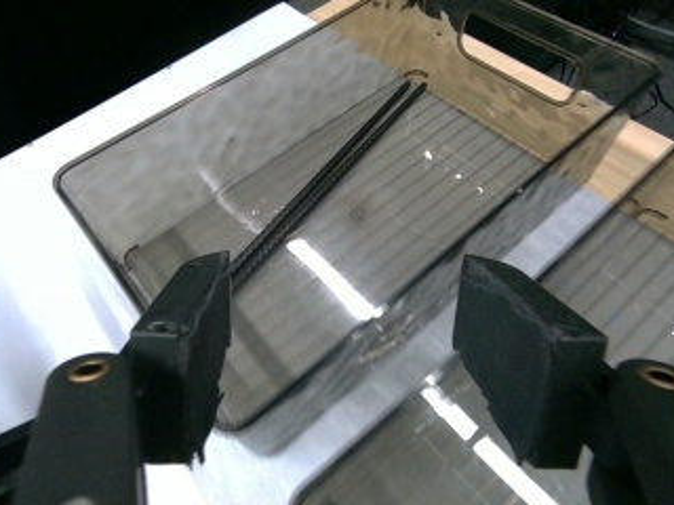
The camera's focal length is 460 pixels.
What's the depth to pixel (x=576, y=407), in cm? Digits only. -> 7.2
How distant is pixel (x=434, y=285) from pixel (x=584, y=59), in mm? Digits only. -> 160
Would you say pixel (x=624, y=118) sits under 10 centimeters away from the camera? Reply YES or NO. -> NO
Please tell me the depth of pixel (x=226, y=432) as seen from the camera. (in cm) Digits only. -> 14.9
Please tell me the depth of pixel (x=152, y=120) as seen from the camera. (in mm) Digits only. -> 228
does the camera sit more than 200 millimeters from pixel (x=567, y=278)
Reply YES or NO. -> YES
